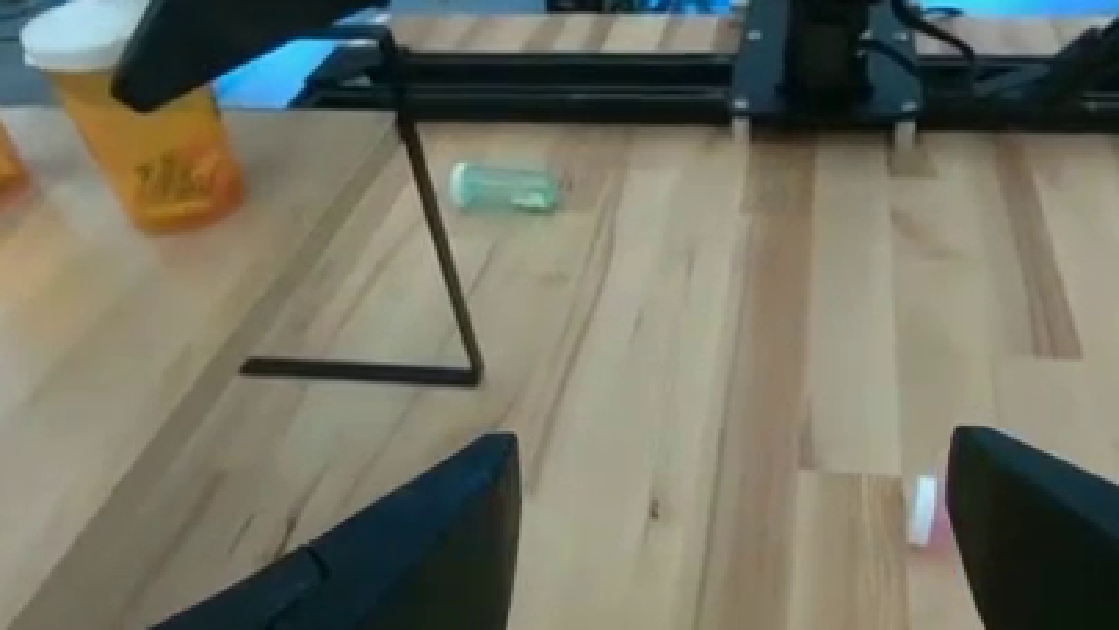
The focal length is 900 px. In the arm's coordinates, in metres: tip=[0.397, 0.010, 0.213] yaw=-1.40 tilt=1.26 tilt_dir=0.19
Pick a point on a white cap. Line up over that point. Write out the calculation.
White cap: at (78, 34)
Going straight down, the gripper lands: below the image
Offset right in the image ≈ -0.177 m
Offset up in the image ≈ 0.177 m
Image right, in the arm's axes = (cos(yaw), sin(yaw)) = (cos(-1.40), sin(-1.40)) = (0.170, -0.985)
Image up, in the arm's axes = (-sin(yaw), cos(yaw)) = (0.985, 0.170)
Move = offset right · image right + offset up · image up = -0.177 · (0.170, -0.985) + 0.177 · (0.985, 0.170) = (0.144, 0.204) m
Goal = tip + move = (0.397, 0.010) + (0.144, 0.204) = (0.541, 0.214) m
Length of the move = √(0.144² + 0.204²) = 0.250 m
Lined up to begin with (within 0.02 m)? 0.250 ≥ 0.02, so no
